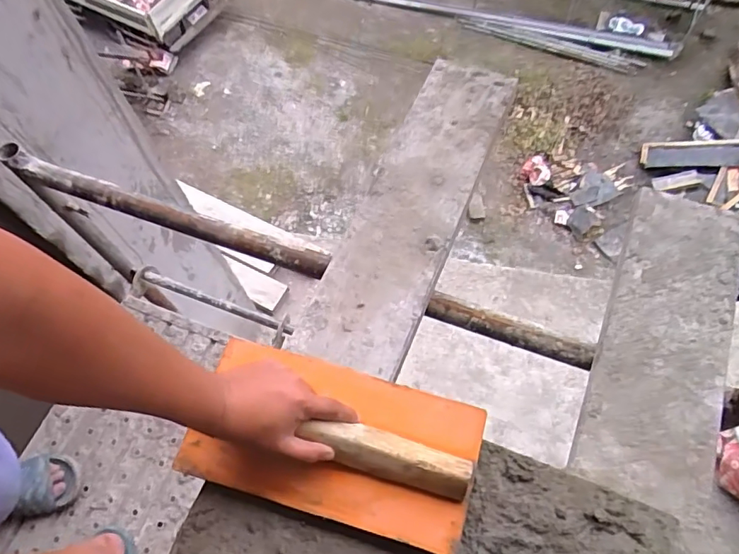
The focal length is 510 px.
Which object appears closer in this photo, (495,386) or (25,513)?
(25,513)

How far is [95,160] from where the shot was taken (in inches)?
47.42

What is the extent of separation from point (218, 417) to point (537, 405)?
203.9cm

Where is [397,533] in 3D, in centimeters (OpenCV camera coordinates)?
(3.0, 26.9, 53.7)

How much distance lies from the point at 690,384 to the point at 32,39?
129.4cm

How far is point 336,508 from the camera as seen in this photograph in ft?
1.81

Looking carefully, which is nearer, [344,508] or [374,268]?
[344,508]

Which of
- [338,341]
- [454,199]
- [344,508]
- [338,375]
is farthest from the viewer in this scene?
[454,199]

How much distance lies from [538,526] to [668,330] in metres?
0.32

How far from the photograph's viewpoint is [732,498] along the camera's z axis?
2085 mm

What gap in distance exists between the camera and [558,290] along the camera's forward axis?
2.55 m

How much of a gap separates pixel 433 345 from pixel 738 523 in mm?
1376

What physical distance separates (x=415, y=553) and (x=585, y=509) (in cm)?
19.2

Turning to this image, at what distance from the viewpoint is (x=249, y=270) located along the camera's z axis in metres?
2.55

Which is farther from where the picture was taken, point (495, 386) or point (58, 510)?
point (495, 386)

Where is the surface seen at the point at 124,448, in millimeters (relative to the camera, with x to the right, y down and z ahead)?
(-511, 358, 1069)

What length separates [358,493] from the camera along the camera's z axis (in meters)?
0.56

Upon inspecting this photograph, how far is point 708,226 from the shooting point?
0.74 m

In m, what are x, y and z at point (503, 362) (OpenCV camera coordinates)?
(0.587, 0.377, 2.246)

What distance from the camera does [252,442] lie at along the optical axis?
521mm

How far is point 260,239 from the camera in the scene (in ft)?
2.71

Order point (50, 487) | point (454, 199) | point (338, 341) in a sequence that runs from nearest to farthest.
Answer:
point (338, 341) → point (454, 199) → point (50, 487)

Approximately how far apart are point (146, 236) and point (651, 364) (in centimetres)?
133.7
